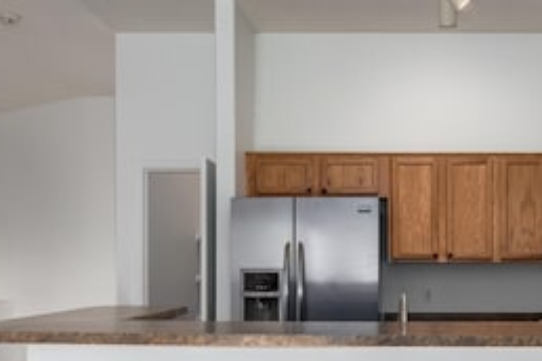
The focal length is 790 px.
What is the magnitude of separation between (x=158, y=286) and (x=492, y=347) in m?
3.97

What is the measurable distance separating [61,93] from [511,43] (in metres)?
4.56

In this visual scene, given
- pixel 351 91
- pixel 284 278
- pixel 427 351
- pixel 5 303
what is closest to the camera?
pixel 427 351

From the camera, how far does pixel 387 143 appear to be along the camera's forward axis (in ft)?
18.0

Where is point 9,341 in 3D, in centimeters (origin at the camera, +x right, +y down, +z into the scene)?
(-71, 45, 234)

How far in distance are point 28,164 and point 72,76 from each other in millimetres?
1500

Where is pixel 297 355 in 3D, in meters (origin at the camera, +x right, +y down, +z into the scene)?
(0.08, 0.52, 2.36)

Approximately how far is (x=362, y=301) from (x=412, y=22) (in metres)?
1.89

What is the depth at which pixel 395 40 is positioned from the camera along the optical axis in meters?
5.54

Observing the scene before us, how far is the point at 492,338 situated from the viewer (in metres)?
2.06

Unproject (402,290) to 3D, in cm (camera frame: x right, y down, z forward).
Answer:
(93, 78, 553)

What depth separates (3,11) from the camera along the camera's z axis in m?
5.53

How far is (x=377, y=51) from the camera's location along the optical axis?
556 centimetres

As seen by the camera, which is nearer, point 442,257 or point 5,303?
point 442,257

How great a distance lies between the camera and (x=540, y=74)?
5.39 m

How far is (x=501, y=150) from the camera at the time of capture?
5.37 m

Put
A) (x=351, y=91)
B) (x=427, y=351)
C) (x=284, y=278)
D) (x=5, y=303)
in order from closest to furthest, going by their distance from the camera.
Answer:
(x=427, y=351), (x=284, y=278), (x=351, y=91), (x=5, y=303)

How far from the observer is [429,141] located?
544cm

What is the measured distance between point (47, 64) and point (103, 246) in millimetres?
2062

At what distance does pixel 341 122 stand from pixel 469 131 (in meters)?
0.89

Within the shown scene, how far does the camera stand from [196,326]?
244 centimetres

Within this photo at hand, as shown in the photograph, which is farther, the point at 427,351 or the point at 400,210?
the point at 400,210

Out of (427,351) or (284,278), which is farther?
(284,278)
